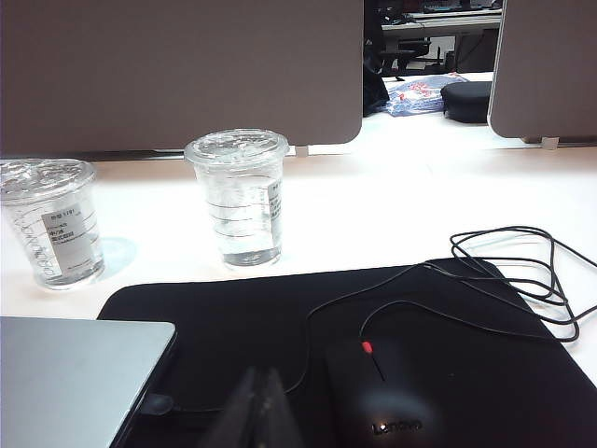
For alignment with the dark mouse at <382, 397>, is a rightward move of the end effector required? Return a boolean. True
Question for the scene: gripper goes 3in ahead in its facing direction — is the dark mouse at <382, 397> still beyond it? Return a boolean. True
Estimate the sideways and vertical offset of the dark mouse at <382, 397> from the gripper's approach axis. 2.1in right, 5.3in down
